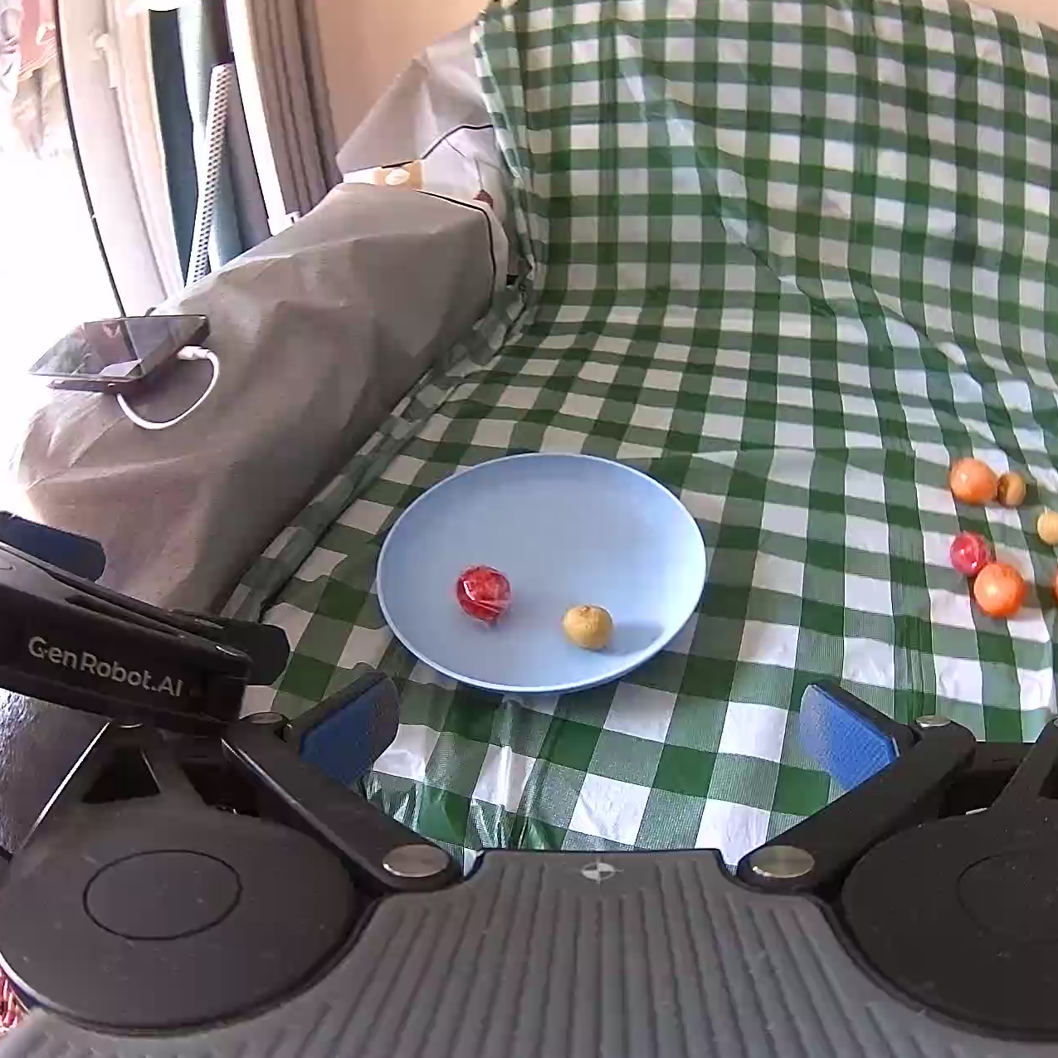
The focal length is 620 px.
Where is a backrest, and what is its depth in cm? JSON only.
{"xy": [855, 187], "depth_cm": 55.9}
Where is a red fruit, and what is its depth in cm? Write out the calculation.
Location: (484, 594)
Endpoints: (459, 577), (506, 608)
Size in the image = sqrt((506 - 459)**2 + (608 - 577)**2) = 56 px
Physical size ~ 3.2 cm
Depth = focal length * physical size / size in the image = 620 * 3.2 / 56 = 35.4 cm
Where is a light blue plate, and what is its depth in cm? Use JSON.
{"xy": [557, 511], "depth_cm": 42.3}
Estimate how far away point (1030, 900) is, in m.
0.042
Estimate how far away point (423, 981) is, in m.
0.040
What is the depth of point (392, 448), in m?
0.475
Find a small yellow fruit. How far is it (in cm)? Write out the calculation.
Location: (587, 627)
Endpoints: (562, 618), (612, 635)
Size in the image = sqrt((612 - 562)**2 + (635 - 618)**2) = 53 px
Physical size ~ 2.8 cm
Depth = focal length * physical size / size in the image = 620 * 2.8 / 53 = 32.8 cm
